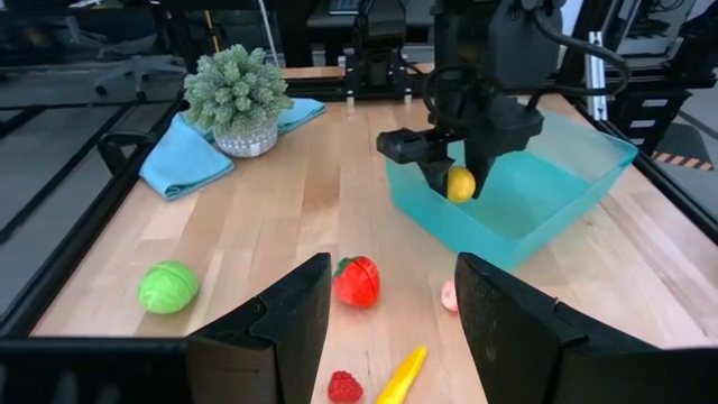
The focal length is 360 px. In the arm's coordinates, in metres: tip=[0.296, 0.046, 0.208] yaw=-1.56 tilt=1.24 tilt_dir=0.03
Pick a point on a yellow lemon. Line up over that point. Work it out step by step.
Yellow lemon: at (460, 184)
Where the gripper would land: below the picture
Gap right in the picture ≈ 0.092 m
Gap up in the picture ≈ 0.261 m
Picture right, in the arm's axes = (cos(yaw), sin(yaw)) = (cos(-1.56), sin(-1.56)) = (0.011, -1.000)
Picture up, in the arm's axes = (-sin(yaw), cos(yaw)) = (1.000, 0.011)
Move = gap right * picture right + gap up * picture up = 0.092 * (0.011, -1.000) + 0.261 * (1.000, 0.011) = (0.262, -0.089) m
New position = tip + move = (0.296, 0.046) + (0.262, -0.089) = (0.558, -0.043) m
Distance to move = sqrt(0.262^2 + (-0.089)^2) = 0.277 m
Lined up before moving (within 0.02 m)? 0.277 >= 0.02, so no
